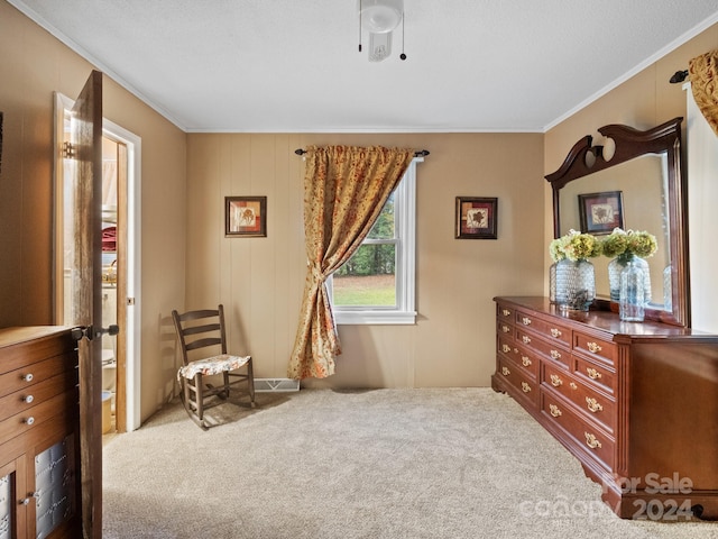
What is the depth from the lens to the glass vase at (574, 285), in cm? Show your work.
Opposite edges: (575, 260), (575, 310)
Actual size parallel to the image plane ≈ 34.8 cm
Size in pixels = 310 - 260 = 50 px
Focal length ≈ 350 px
Distance = focal length · actual size / size in pixels = 350 · 34.8 / 50 = 243.6 cm
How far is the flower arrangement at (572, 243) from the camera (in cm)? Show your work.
Opposite edges: (549, 246), (602, 245)
Actual size parallel to the image plane ≈ 35.5 cm
Size in pixels = √((602 - 549)² + (246 - 245)²) = 53 px
Distance = focal length · actual size / size in pixels = 350 · 35.5 / 53 = 234.4 cm
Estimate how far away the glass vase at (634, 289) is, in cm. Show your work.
Opposite edges: (633, 257), (633, 322)
Actual size parallel to the image plane ≈ 38.4 cm
Size in pixels = 322 - 257 = 65 px
Distance = focal length · actual size / size in pixels = 350 · 38.4 / 65 = 206.8 cm
